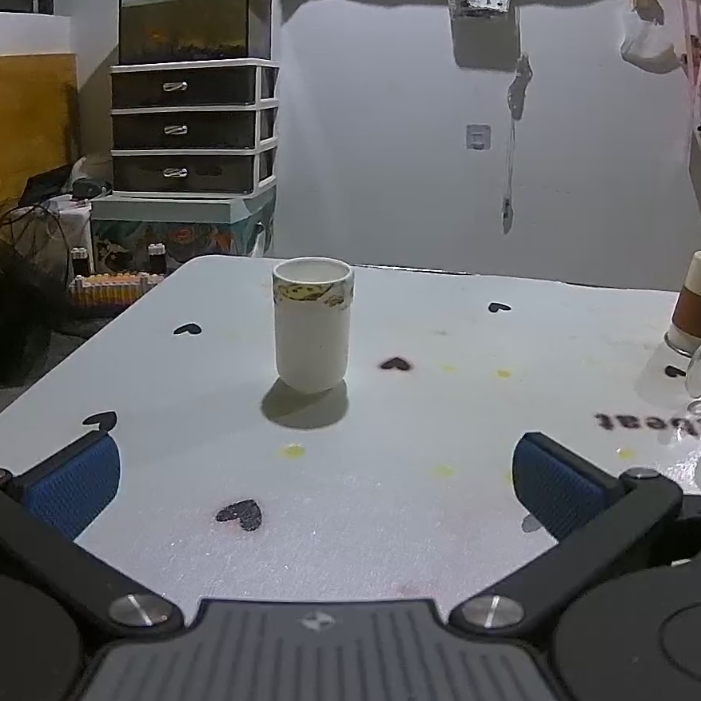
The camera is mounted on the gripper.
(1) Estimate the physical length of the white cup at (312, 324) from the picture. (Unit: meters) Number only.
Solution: 0.11
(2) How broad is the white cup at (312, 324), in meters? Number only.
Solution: 0.06
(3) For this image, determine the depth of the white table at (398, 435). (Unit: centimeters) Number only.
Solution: 44
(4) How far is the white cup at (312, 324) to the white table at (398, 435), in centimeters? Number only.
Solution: 11
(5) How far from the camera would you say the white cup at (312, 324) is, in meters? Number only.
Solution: 0.46
